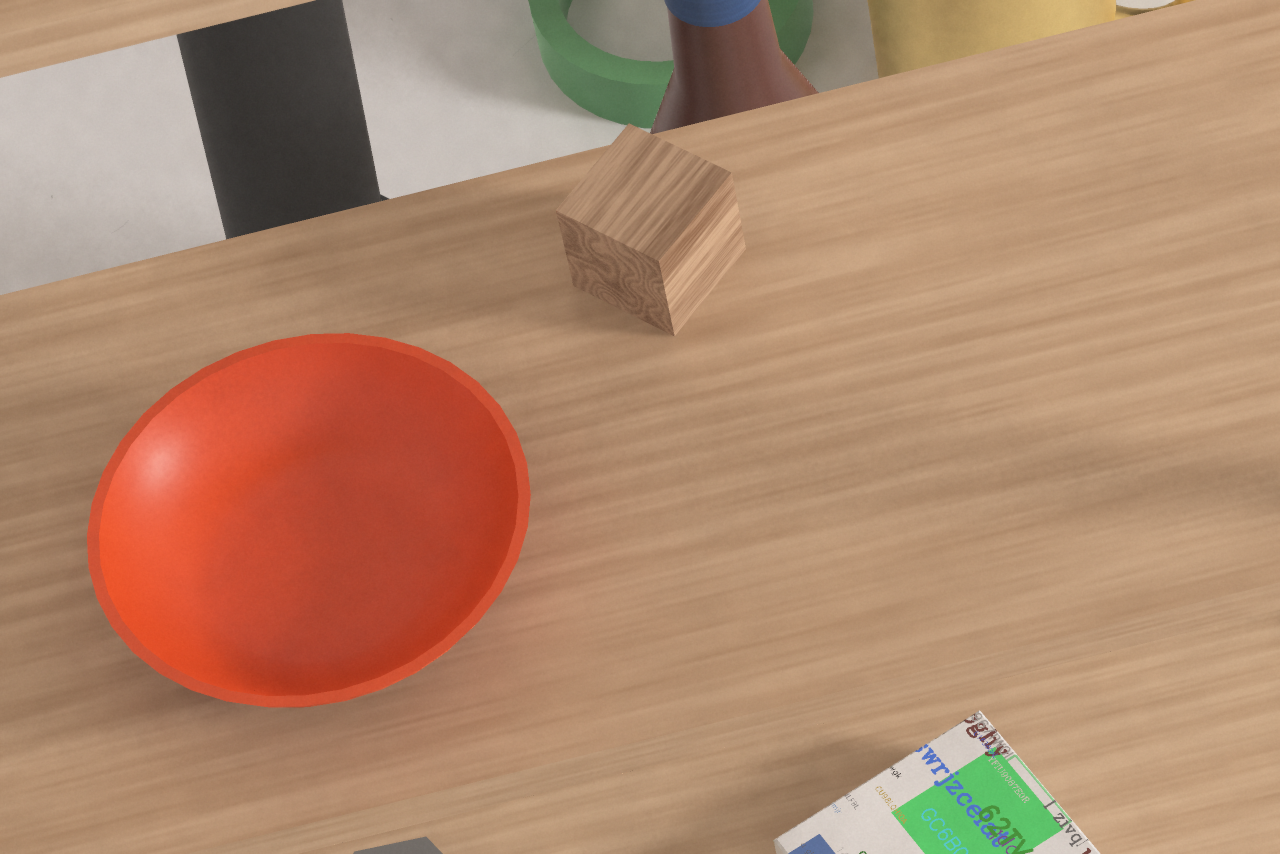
(1) Please report the distance between the lens and the spot at pixel (818, 348). Answer in a sentence.
Solution: The camera is 1.2 metres from the spot at pixel (818, 348).
(2) Please report the distance between the lens and the spot at pixel (168, 470). Answer in a sentence.
Solution: The camera is 1.2 metres from the spot at pixel (168, 470).
(3) Please report the distance between the lens and the cube at (651, 229). Answer in a sentence.
Solution: The camera is 1.2 metres from the cube at (651, 229).
(4) Please report the distance between the lens and the spot at pixel (1220, 686). Answer in a sentence.
Solution: The camera is 1.5 metres from the spot at pixel (1220, 686).
(5) Please report the distance between the lens and the spot at pixel (718, 530). Answer in a sentence.
Solution: The camera is 1.2 metres from the spot at pixel (718, 530).
(6) Please report the distance between the lens and the bowl at (308, 520). Answer in a sentence.
Solution: The camera is 1.2 metres from the bowl at (308, 520).
